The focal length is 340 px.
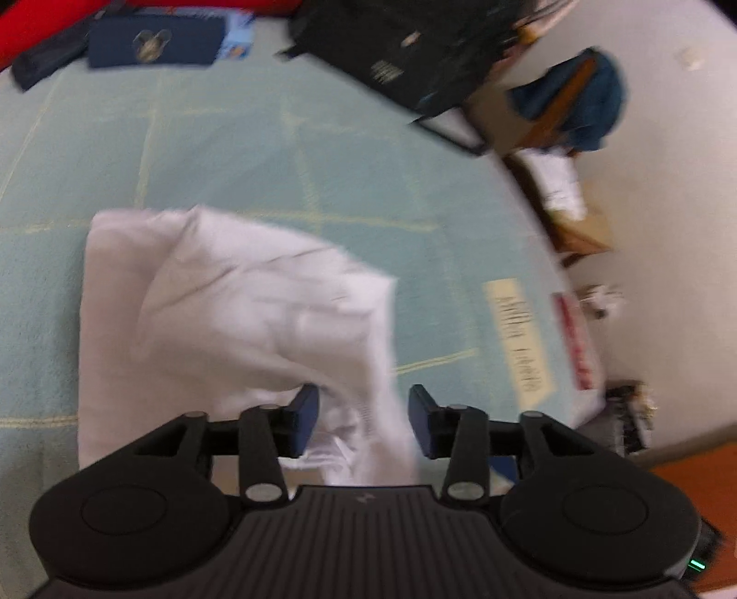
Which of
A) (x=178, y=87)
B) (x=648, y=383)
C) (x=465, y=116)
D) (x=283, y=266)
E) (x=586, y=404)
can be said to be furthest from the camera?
(x=648, y=383)

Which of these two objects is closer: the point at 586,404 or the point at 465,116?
the point at 586,404

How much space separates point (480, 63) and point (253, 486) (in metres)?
0.646

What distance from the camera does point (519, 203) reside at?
557 mm

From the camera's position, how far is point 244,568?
0.041 m

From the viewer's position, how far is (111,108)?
0.246 m

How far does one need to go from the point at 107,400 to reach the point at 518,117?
129.6cm

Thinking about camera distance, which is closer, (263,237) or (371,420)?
(371,420)

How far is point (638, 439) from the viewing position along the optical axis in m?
0.916

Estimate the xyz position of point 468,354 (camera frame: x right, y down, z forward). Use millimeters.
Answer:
(102, 42, 328)

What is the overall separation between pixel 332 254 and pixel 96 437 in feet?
0.710

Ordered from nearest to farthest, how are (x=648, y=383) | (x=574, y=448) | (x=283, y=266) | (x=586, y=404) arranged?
(x=574, y=448)
(x=283, y=266)
(x=586, y=404)
(x=648, y=383)

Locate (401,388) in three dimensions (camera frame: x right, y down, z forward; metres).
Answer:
(0.030, 0.062, 0.273)

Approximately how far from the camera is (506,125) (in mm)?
1111

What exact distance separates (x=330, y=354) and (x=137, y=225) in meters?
0.177

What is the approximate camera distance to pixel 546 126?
905 millimetres

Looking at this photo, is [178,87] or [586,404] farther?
[586,404]

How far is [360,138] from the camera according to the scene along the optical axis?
39.9 centimetres

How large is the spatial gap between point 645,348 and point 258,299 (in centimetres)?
147.7

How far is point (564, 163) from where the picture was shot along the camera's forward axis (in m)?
1.001

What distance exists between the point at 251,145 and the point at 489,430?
33.3 cm

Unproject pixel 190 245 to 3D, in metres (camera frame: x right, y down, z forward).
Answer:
(-0.127, -0.048, 0.224)

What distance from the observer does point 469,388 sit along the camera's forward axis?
0.311m
